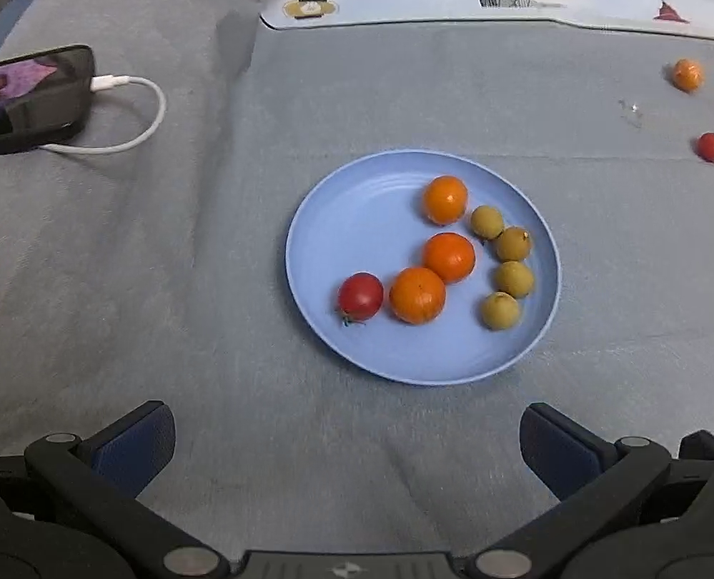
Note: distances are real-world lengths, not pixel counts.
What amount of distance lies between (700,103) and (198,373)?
0.60 m

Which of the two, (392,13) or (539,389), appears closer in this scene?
(539,389)

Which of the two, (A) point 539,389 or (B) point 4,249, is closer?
(B) point 4,249

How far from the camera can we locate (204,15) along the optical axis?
1.280 ft

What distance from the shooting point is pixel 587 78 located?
0.52 m

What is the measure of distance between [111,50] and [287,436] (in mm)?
292

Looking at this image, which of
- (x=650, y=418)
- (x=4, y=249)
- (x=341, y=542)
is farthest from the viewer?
(x=650, y=418)

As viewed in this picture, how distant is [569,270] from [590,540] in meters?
0.37

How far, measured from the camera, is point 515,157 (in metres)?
0.47

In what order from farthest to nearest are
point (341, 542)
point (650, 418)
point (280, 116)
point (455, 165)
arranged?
point (280, 116) → point (455, 165) → point (650, 418) → point (341, 542)

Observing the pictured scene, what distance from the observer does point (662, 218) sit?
17.07 inches

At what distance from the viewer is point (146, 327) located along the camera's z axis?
29.7 centimetres

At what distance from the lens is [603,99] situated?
1.664 feet

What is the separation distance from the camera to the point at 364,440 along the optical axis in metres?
0.34

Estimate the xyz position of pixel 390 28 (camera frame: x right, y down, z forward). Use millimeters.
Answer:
(39, -299, 558)

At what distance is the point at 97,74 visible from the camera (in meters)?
0.30

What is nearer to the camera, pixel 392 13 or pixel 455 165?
pixel 455 165

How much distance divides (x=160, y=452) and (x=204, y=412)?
0.19 m

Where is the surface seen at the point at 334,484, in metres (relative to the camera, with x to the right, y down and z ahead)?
(-0.014, 0.125, 0.325)

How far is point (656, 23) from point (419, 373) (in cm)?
56.5

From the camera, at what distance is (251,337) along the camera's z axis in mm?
363

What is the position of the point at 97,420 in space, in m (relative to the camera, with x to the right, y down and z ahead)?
(-0.131, 0.067, 0.241)

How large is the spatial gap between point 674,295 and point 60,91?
18.83 inches
